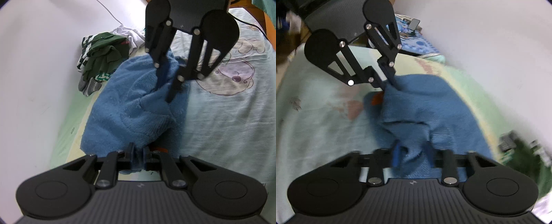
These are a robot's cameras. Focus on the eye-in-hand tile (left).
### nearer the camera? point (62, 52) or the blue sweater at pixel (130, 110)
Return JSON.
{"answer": "blue sweater at pixel (130, 110)"}

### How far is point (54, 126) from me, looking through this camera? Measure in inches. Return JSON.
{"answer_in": 21}

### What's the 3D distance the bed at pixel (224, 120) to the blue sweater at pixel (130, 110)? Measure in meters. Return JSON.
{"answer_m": 0.14}

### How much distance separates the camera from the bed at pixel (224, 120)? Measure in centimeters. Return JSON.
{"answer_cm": 15}

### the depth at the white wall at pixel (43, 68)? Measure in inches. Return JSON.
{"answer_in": 18}

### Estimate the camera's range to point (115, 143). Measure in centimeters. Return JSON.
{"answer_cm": 18}

